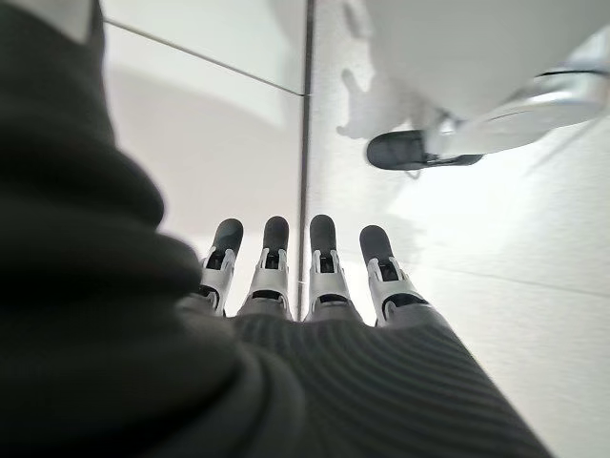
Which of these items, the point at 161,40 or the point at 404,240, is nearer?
the point at 161,40

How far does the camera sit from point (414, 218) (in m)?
0.490

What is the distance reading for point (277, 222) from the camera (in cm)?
14.1

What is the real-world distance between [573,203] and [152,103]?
1.784 feet

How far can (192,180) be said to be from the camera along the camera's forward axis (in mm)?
281

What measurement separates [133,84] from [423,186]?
0.436 metres

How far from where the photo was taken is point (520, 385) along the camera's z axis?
0.469 m

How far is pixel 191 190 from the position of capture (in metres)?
0.282

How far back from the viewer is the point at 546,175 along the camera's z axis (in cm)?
39.7

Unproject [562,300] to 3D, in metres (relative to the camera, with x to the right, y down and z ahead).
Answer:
(0.426, 0.103, 0.418)

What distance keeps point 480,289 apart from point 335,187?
11.68 inches

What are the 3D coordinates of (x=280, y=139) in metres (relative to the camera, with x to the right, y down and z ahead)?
(0.001, -0.133, 0.411)

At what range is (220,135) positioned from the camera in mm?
305

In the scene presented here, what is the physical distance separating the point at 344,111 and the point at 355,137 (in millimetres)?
50

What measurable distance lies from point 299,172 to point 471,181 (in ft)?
0.881

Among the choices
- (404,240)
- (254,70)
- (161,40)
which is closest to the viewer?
(161,40)

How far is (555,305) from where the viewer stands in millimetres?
424

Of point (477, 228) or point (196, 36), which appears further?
point (477, 228)

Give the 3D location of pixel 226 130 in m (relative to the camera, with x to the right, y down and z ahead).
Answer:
(-0.059, -0.112, 0.312)

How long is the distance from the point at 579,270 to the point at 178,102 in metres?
0.572

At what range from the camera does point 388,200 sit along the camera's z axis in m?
0.502

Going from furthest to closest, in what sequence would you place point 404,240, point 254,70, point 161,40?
point 404,240 > point 254,70 > point 161,40

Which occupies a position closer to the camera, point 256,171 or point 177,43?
point 177,43
